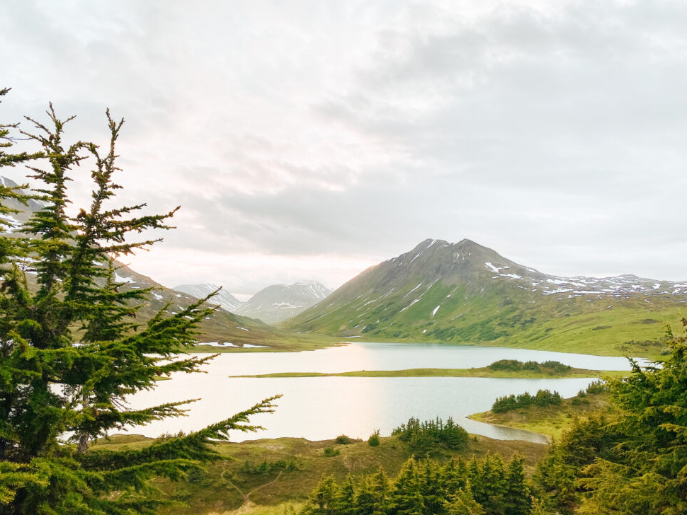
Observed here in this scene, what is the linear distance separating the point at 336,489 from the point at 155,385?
1899cm

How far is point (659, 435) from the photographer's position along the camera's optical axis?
51.0 ft

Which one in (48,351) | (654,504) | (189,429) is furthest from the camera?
(189,429)

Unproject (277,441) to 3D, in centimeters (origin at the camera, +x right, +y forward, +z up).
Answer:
(-912, 4968, -2564)

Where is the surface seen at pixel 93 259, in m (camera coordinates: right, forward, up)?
(-7.06, 10.07, -0.05)

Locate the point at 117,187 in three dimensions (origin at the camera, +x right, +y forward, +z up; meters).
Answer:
(-6.73, 10.59, 2.09)

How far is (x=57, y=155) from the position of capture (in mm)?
9893

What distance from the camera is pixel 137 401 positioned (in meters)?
73.8

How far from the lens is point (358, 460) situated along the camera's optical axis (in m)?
41.4

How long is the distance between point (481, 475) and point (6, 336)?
2827 cm

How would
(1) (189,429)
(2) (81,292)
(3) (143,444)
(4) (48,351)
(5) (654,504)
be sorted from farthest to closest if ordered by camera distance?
(1) (189,429) → (3) (143,444) → (5) (654,504) → (2) (81,292) → (4) (48,351)

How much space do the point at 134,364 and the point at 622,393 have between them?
19788 mm

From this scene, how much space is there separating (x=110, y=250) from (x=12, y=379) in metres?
3.86

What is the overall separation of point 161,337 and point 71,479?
312 cm

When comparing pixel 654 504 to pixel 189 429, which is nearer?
pixel 654 504

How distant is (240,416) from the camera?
889 cm

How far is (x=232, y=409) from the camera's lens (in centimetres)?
6671

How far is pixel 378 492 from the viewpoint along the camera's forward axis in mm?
23740

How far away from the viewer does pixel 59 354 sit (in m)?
7.83

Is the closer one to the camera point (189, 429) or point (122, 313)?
point (122, 313)

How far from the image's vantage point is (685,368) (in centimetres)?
1511

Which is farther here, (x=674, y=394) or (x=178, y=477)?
(x=674, y=394)

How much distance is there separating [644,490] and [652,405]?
11.1 feet
